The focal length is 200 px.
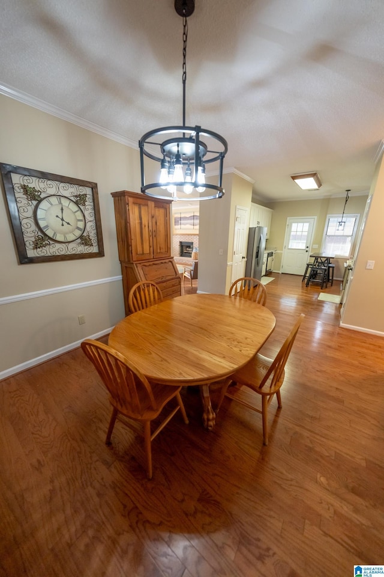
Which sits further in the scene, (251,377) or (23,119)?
(23,119)

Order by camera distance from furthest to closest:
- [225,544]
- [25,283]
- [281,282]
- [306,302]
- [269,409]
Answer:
[281,282] > [306,302] > [25,283] > [269,409] > [225,544]

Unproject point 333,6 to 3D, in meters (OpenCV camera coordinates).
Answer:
(0.73, -1.44, 1.02)

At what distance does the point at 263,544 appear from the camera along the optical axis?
979 mm

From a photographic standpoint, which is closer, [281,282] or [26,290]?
[26,290]

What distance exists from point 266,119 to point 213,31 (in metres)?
1.12

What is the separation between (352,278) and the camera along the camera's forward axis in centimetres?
307

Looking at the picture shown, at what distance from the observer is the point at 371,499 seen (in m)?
1.16

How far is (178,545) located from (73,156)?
10.6 ft

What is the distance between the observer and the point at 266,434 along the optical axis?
4.63 feet

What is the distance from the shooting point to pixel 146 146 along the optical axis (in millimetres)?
2787

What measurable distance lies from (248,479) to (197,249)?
21.3ft

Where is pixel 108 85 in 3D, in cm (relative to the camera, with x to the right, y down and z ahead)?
(-69, -168, 164)

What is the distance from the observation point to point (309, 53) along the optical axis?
1301 millimetres

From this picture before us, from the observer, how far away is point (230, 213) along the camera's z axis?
3.81m

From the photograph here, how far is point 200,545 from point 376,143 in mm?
4175

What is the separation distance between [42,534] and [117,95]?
3057 millimetres

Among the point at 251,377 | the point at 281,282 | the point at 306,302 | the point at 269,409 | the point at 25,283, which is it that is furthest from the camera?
the point at 281,282

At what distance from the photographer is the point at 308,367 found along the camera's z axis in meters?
2.27

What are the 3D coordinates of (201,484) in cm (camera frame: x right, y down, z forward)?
(6, 119, 120)

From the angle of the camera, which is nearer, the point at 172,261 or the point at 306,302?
the point at 172,261

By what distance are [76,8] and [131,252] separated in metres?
1.88

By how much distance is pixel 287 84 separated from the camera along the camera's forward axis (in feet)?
5.19
